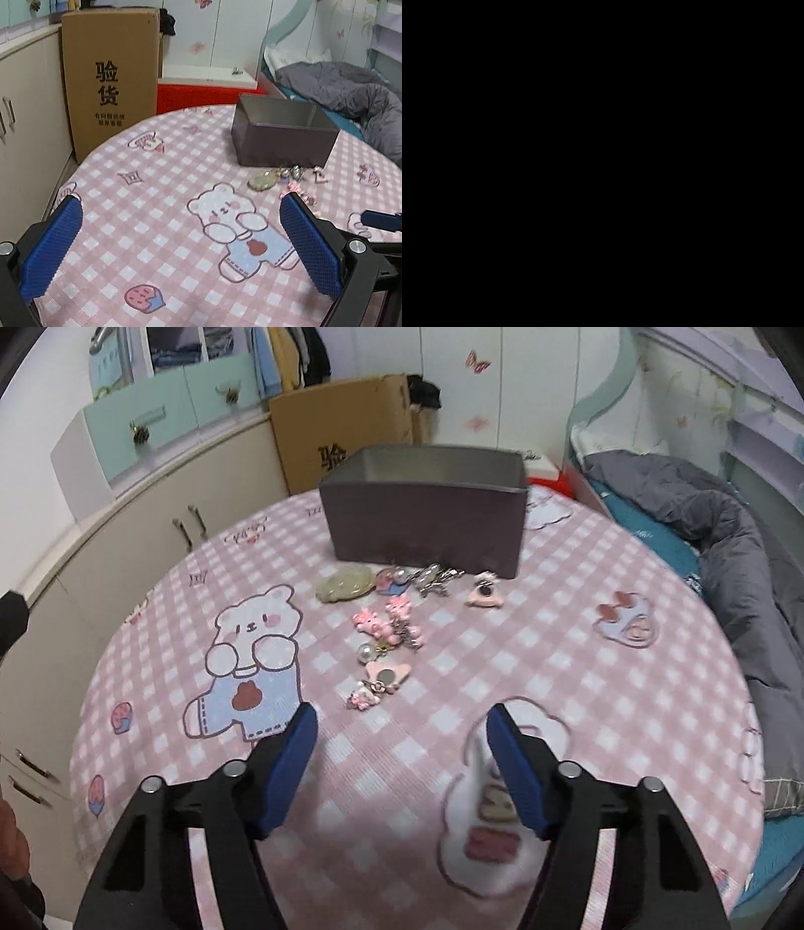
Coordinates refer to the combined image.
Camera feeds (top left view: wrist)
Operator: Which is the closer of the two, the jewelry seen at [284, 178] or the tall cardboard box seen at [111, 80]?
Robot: The jewelry is the nearer one.
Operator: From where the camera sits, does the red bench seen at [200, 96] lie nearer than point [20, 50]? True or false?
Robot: false
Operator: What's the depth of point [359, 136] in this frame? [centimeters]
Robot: Looks like 107.4 cm.
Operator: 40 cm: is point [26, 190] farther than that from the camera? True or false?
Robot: true
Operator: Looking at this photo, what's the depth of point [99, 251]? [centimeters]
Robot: Depth: 20.8 cm.
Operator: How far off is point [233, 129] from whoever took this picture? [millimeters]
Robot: I'd say 386 mm.
